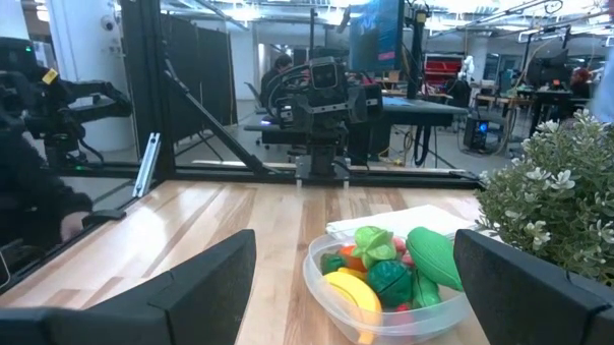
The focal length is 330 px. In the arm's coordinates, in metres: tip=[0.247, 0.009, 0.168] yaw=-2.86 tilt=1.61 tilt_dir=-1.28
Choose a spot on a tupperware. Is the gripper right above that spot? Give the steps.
Tupperware: pixel (329, 296)
Spot straight below the gripper: below the picture
Offset right in the picture ~ 0.006 m
Offset up in the picture ~ 0.176 m
Picture right, in the arm's axes = (cos(yaw), sin(yaw)) = (cos(-2.86), sin(-2.86)) = (-0.961, -0.278)
Picture up, in the arm's axes = (-sin(yaw), cos(yaw)) = (0.278, -0.961)
Move = offset right * picture right + offset up * picture up = 0.006 * (-0.961, -0.278) + 0.176 * (0.278, -0.961) = (0.043, -0.171) m
New position = tip + move = (0.247, 0.009) + (0.043, -0.171) = (0.290, -0.162) m
Distance to move = sqrt(0.043**2 + (-0.171)**2) = 0.176 m
Lined up (within 0.02 m)? 0.176 >= 0.02, so no
